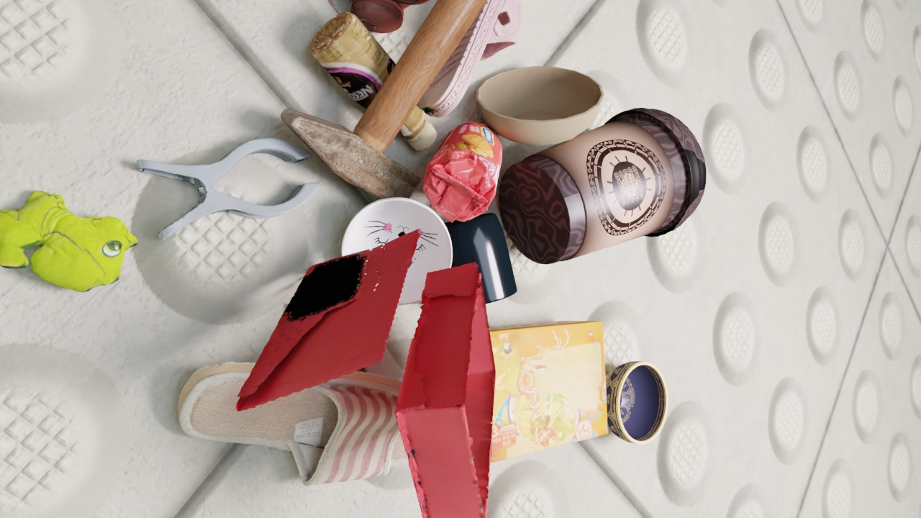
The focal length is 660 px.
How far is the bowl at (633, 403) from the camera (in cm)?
92.9
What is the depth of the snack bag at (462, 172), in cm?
72.9
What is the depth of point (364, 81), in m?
0.679
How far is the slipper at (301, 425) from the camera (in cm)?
63.1
